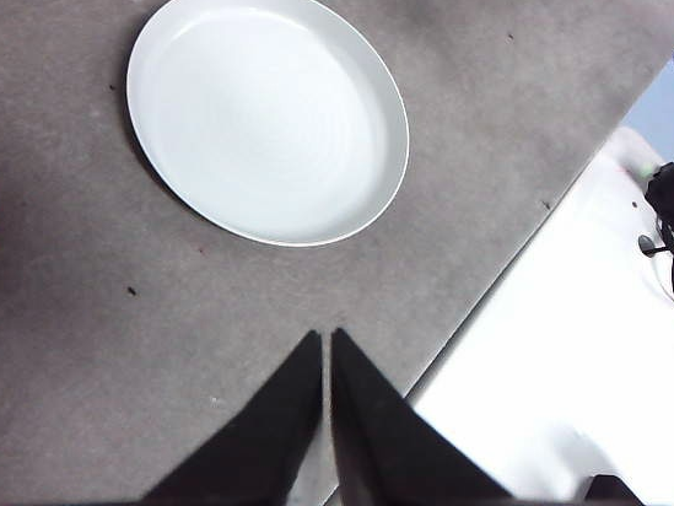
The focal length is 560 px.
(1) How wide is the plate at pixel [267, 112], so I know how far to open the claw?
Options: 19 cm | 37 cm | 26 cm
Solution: 19 cm
